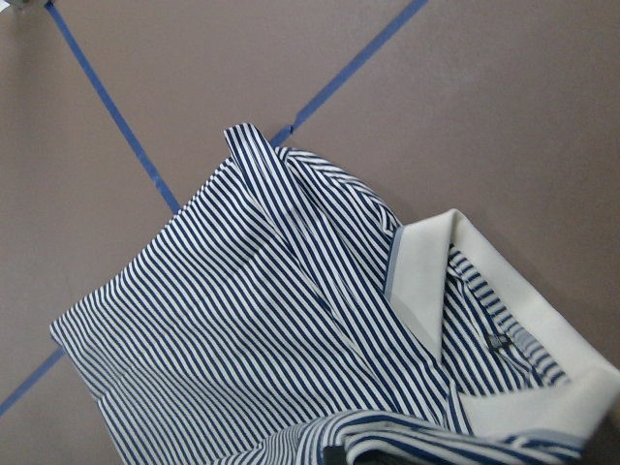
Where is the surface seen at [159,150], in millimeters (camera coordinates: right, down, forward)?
(-144, -77, 426)

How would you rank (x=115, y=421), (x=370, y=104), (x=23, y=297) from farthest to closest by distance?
1. (x=23, y=297)
2. (x=115, y=421)
3. (x=370, y=104)

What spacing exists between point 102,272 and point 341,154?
10.28 inches

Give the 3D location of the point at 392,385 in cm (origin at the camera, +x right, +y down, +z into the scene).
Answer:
(5.4, 10.3, 29.9)

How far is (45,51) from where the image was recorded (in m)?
0.516

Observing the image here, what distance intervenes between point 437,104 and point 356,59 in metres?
0.078

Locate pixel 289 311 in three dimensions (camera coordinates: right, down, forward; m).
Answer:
(-0.016, 0.060, 0.333)

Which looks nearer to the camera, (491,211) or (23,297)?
(491,211)

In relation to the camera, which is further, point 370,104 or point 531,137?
point 370,104

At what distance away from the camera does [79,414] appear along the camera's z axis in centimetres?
42.2

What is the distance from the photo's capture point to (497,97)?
31.3 centimetres

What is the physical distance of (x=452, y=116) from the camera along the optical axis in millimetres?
322

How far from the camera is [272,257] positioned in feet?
1.134

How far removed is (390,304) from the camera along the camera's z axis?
0.305 meters

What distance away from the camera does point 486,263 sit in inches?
11.30

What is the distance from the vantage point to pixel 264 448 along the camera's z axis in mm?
330

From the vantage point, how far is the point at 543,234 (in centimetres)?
29.1

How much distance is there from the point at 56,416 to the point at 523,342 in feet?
1.391

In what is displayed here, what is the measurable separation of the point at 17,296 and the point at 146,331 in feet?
0.635

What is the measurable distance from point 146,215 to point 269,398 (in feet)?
0.675

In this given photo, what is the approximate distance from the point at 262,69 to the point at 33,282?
32.7cm

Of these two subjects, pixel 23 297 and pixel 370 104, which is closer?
pixel 370 104

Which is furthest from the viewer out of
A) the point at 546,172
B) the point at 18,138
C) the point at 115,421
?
the point at 18,138
